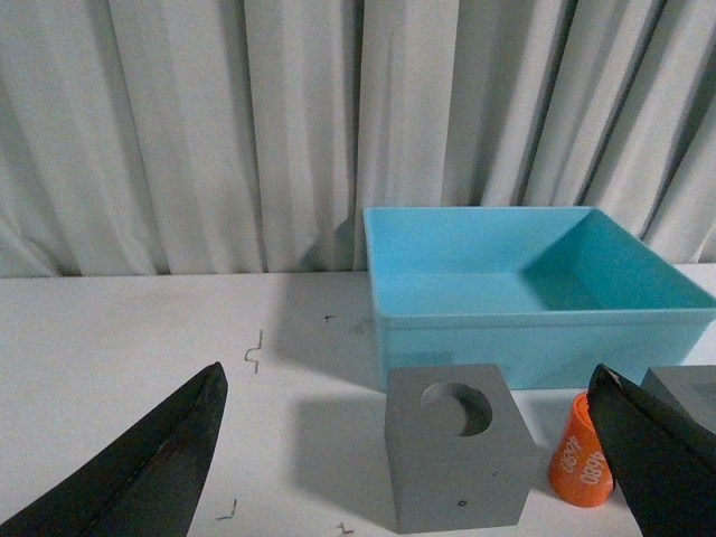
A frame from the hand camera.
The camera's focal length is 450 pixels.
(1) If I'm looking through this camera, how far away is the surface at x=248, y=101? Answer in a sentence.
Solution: Seen from the camera, the surface at x=248, y=101 lies at a depth of 50.4 cm.
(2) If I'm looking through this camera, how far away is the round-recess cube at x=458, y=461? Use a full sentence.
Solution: The distance between the camera and the round-recess cube at x=458, y=461 comes out to 27.9 cm.
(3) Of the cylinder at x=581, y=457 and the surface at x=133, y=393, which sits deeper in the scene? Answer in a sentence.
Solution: Comparing the surface at x=133, y=393 and the cylinder at x=581, y=457, the more distant object is the surface at x=133, y=393.
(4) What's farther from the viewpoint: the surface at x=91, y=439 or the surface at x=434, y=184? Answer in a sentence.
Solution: When the surface at x=91, y=439 and the surface at x=434, y=184 are compared by camera distance, the farther is the surface at x=434, y=184.
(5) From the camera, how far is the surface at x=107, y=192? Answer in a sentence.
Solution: The range from the camera to the surface at x=107, y=192 is 54.3 cm.
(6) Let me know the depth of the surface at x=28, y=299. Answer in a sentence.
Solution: In camera coordinates, the surface at x=28, y=299 has a depth of 57.3 cm.
